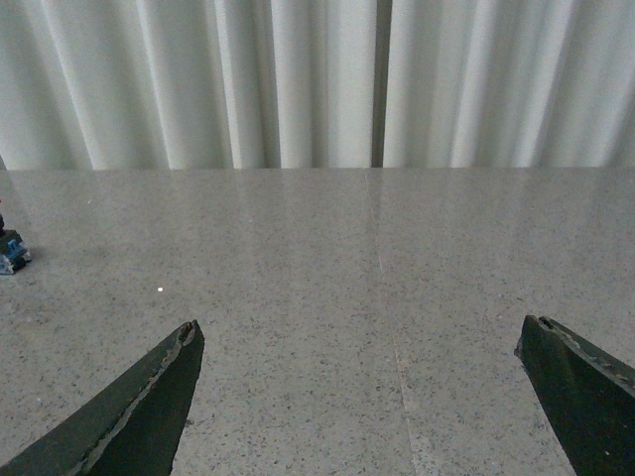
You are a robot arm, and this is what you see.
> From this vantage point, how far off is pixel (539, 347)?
It's about 9.3 cm away.
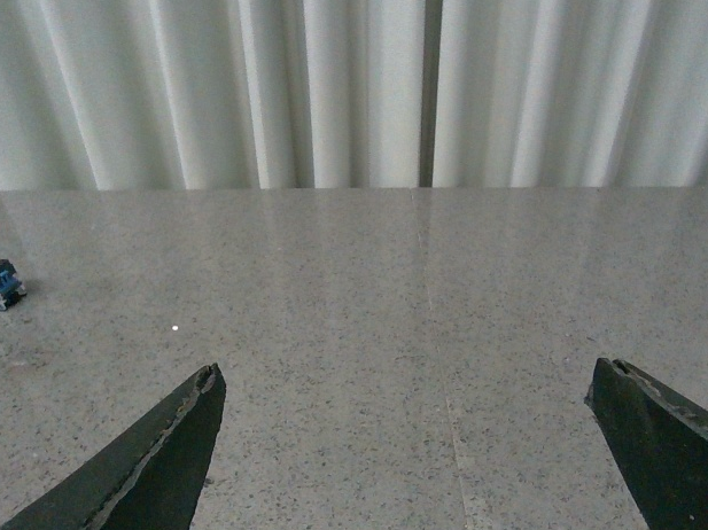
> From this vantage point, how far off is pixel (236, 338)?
It's about 36.9 cm away.
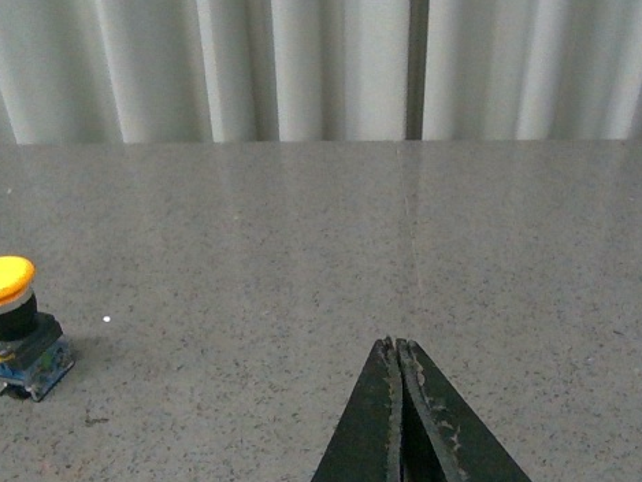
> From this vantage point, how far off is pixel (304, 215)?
It's about 49.9 cm away.
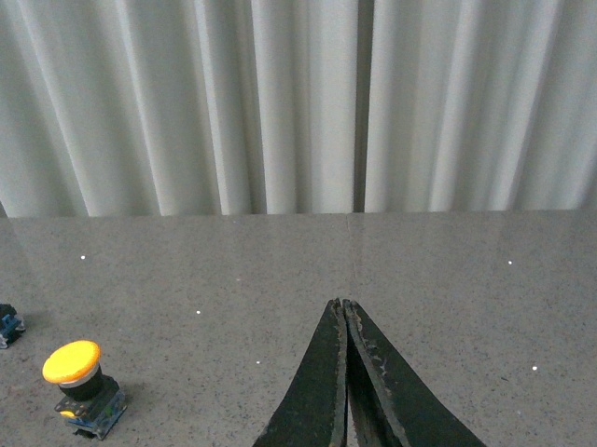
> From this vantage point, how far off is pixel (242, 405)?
It's about 32.5 cm away.
